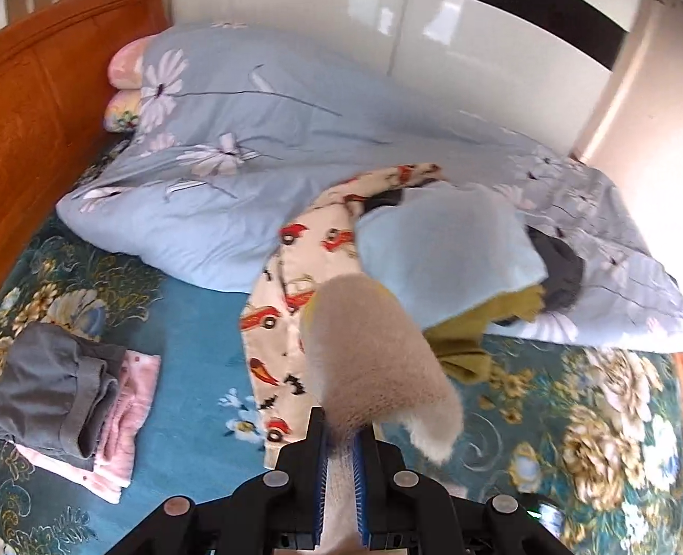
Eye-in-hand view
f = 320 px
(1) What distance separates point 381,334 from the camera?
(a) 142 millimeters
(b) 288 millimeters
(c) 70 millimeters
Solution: a
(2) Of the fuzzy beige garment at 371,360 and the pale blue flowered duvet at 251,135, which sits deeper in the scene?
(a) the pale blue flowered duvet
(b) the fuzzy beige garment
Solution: a
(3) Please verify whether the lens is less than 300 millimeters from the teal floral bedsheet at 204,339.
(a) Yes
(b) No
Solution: b
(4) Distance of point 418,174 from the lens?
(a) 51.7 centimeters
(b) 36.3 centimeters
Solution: a
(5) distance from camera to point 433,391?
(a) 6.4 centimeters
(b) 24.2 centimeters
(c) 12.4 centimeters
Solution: c
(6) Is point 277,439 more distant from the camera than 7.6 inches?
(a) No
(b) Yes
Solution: b
